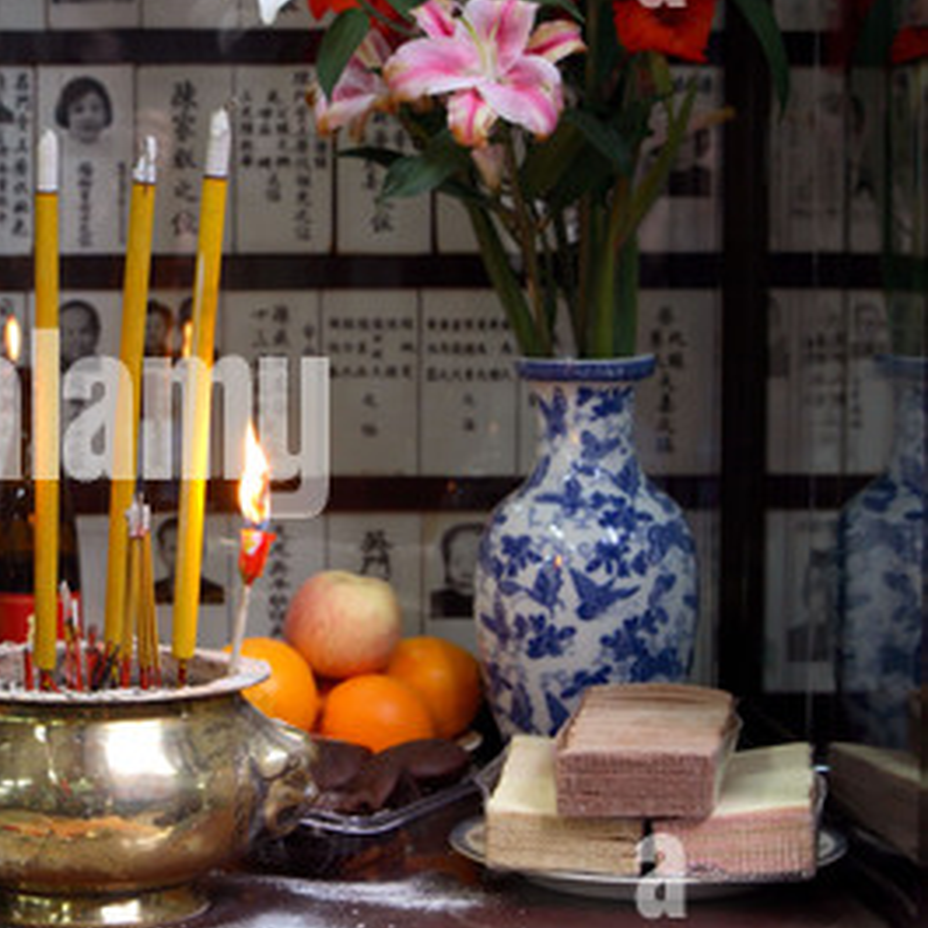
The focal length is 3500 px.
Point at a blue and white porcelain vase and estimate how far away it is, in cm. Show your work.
Location: (583, 558)
Edge pixels: (558, 730), (604, 362)
Span in the image = sqrt((604 - 558)**2 + (730 - 362)**2) = 371 px
True span ~ 24.3 cm
Depth = focal length * true span / span in the image = 3500 * 24.3 / 371 = 229.2 cm
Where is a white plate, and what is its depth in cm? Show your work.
Location: (628, 884)
Edge pixels: (453, 849), (838, 859)
Span in the image = sqrt((838 - 453)**2 + (859 - 849)**2) = 385 px
True span ~ 24.1 cm
Depth = focal length * true span / span in the image = 3500 * 24.1 / 385 = 219.1 cm
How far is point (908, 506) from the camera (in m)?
2.143
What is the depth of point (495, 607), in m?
2.323
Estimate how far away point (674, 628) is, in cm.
230.3
